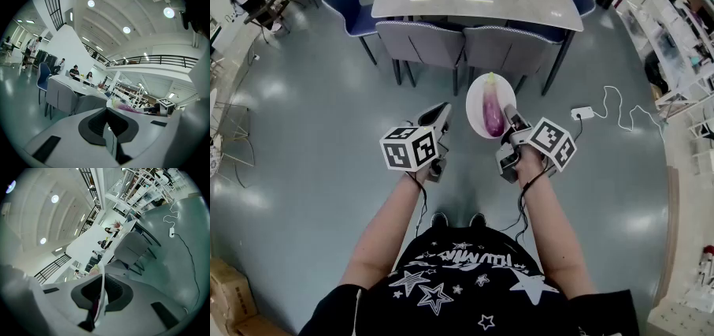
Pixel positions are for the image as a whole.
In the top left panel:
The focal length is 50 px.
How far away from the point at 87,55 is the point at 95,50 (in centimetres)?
222.8

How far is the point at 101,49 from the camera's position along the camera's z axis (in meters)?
7.244

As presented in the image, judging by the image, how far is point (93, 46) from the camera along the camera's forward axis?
22.295 ft

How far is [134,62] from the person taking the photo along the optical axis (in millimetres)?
3246

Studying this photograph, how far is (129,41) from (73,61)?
6.194 meters

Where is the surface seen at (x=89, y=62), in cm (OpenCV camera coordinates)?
(-117.1, -161.1, 347.8)

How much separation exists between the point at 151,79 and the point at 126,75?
2283 mm

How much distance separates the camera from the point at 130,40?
425.4 cm

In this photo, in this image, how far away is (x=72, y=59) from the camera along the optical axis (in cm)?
284.6

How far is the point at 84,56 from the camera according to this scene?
316.6 cm

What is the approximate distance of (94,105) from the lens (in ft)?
1.976

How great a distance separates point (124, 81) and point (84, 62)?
3099 millimetres

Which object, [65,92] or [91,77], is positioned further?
[91,77]

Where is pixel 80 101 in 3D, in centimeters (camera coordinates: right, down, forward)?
(-31.6, 22.0, 56.0)

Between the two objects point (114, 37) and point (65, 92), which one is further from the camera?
point (114, 37)

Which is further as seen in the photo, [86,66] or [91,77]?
[86,66]

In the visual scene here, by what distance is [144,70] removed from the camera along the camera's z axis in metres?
2.188

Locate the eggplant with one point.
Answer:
(126,107)
